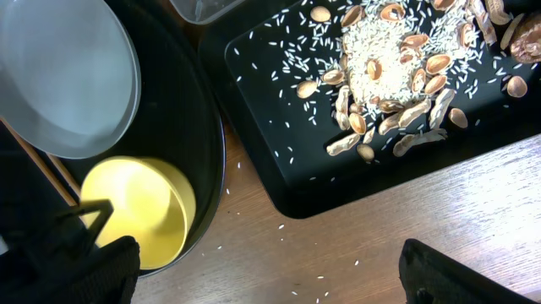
In this camera frame, the fingers aim at the pale grey round plate at (70, 76) once they move up.
Along the tool axis, the pale grey round plate at (70, 76) sits beyond the tool tip by 9.1 inches.
The lateral offset of the pale grey round plate at (70, 76) from the gripper fingertips is 8.6 inches to the left.
Counting only the direction the gripper points, the small yellow bowl at (147, 189) is ahead of the jaw tips by 7.8 inches.
